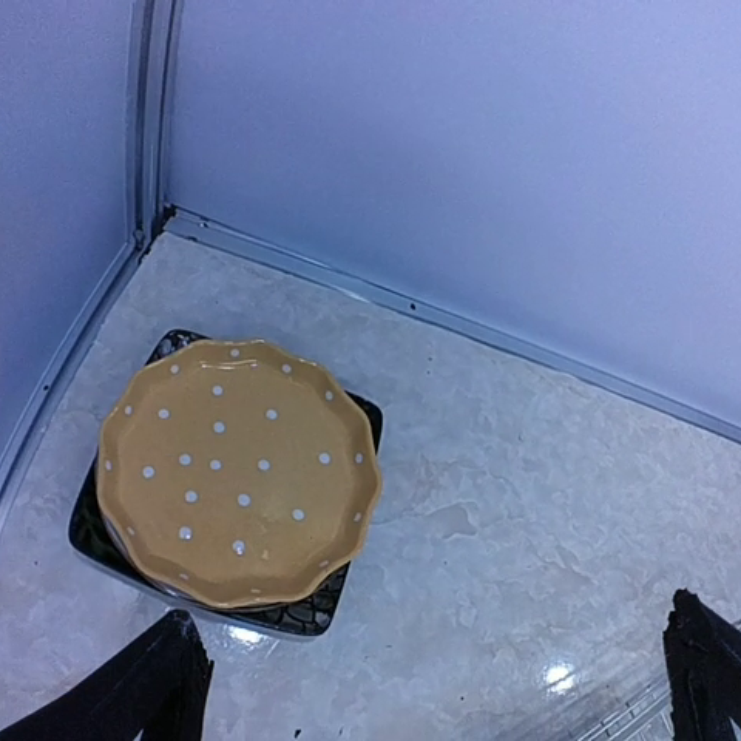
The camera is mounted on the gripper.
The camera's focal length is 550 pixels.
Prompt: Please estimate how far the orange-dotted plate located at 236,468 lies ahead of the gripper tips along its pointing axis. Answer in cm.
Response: Measured along the approach axis, the fingertips are short of the orange-dotted plate located at 236,468 by 22.7 centimeters.

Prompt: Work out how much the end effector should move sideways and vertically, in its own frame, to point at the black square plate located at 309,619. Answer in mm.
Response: In gripper coordinates, pointing the fingers straight at the black square plate located at 309,619 calls for a shift of 77 millimeters left and 204 millimeters down.

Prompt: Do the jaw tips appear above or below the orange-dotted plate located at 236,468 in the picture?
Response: The jaw tips appear below the orange-dotted plate located at 236,468 in the picture.

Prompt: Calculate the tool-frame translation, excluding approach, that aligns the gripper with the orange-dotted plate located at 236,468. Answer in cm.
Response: The alignment correction needed for the orange-dotted plate located at 236,468 in gripper coordinates is 12.9 centimeters left and 12.8 centimeters down.

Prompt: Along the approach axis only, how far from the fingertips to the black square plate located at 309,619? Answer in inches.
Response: For the fingertips to be even with the black square plate located at 309,619, the arm must advance 6.4 inches.

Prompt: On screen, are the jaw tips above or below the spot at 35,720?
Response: In the image, the jaw tips are above the spot at 35,720.

